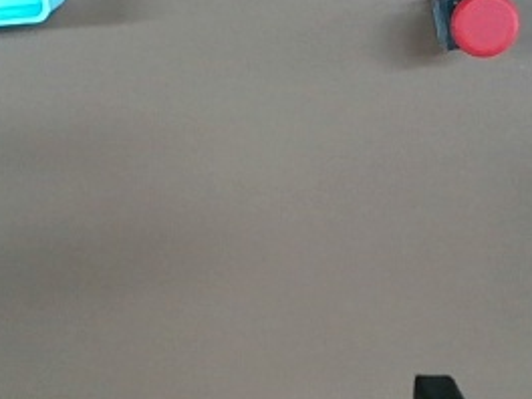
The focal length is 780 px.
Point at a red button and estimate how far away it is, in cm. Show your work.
Location: (486, 21)
Edges: (462, 1), (509, 48)
Size in the image = sqrt((509 - 462)^2 + (48 - 1)^2) = 66 px
True size ≈ 3.8 cm
Depth = focal length * true size / size in the image = 780 * 3.8 / 66 = 44.9 cm
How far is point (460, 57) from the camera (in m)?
0.528
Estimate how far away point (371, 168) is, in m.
0.541
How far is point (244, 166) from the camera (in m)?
0.544
